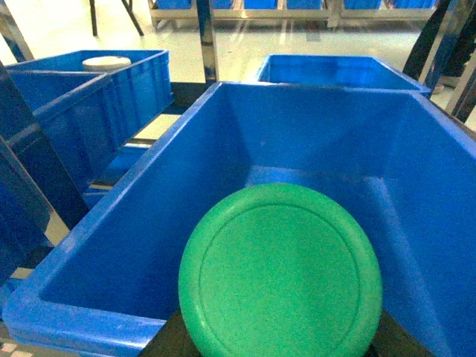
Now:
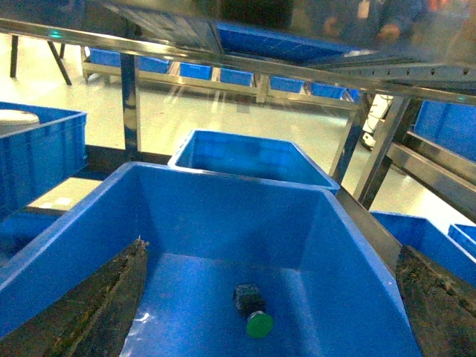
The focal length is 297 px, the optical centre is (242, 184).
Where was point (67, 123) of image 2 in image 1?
[155, 61]
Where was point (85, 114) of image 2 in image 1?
[167, 52]
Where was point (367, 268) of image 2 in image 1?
[461, 152]
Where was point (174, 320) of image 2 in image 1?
hidden
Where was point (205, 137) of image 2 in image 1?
[281, 62]
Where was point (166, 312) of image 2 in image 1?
hidden
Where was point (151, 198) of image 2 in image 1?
[239, 114]
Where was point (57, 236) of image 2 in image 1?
[179, 131]
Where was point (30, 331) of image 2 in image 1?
on the gripper
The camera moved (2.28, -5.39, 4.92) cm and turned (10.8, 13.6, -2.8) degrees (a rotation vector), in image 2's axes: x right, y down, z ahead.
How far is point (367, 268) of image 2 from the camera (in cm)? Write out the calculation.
Same point in image 1: (461, 152)
Lens distortion: small
With the camera's turn undone = (461, 152) rotated by (-10.8, -13.6, 2.8) degrees = (367, 217)
Disparity in y = 217 - 268 = -51 px
Pixels from centre = 217 - 184 = 33 px
Depth = (focal length · move down - pixels from centre · move ahead) / disparity = (297 · (-5.39) - 33 · 4.92) / (-51) = (-1600.83 - 162.36) / (-51) = -1763.19 / (-51) = 34.6 cm
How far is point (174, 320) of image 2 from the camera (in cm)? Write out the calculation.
Same point in image 1: hidden, so can't triangulate
Estimated depth ≈ 42.9 cm
